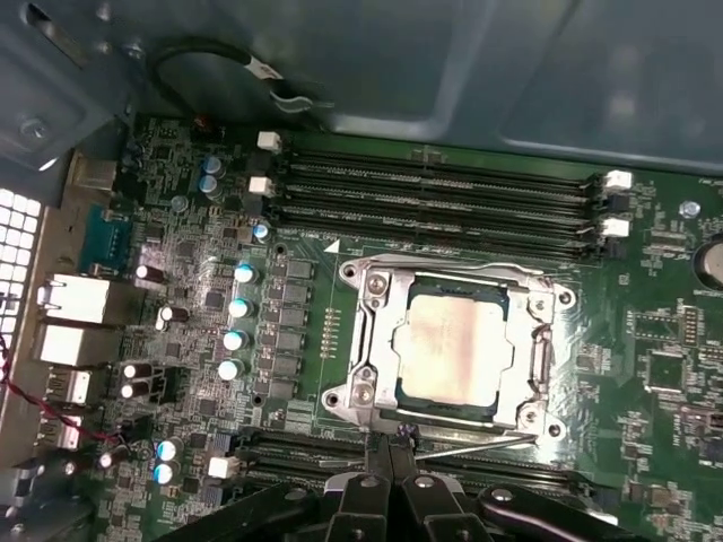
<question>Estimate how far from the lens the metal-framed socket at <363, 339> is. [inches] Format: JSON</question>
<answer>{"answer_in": 7.6}</answer>
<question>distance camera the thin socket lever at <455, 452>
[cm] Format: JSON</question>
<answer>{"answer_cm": 18.7}</answer>
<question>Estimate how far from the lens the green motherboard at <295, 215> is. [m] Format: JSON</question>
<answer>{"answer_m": 0.201}</answer>
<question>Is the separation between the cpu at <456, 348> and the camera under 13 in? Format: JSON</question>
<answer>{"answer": true}</answer>
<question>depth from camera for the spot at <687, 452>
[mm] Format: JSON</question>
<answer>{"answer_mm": 186}</answer>
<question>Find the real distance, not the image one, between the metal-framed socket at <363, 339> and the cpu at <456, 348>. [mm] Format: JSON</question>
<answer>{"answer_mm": 39}</answer>
